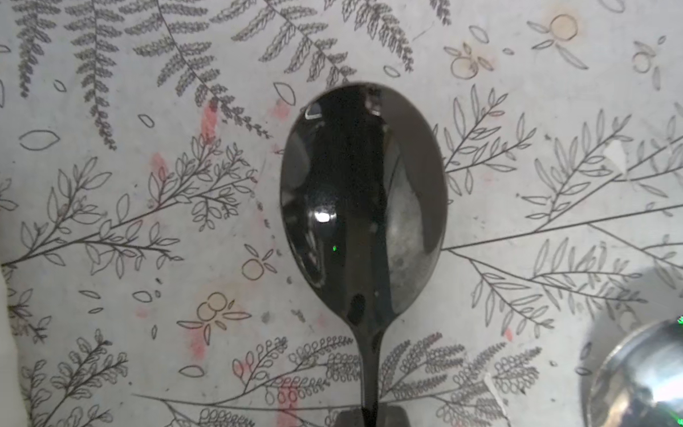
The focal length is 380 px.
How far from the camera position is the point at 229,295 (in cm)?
11.0

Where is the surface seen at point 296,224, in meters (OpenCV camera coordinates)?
(-0.010, 0.002, 0.089)

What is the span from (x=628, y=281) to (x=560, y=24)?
76 millimetres

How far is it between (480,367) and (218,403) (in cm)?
7.4

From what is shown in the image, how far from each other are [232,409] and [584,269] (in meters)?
0.107

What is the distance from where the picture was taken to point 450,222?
0.111m

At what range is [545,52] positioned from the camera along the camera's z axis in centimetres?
11.3

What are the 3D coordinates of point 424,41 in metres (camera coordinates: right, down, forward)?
(0.025, -0.048, 0.113)

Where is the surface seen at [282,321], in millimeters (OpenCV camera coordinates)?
(-16, 28, 110)

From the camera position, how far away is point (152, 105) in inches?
4.44

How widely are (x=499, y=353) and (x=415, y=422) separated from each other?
0.030m

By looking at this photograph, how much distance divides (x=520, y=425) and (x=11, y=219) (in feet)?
0.498

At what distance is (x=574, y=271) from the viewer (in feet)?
0.360

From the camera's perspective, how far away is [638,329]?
107mm

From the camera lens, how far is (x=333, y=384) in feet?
0.357

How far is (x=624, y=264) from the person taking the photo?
0.110 m

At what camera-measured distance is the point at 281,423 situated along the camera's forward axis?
109mm

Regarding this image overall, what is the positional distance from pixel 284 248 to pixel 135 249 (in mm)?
41
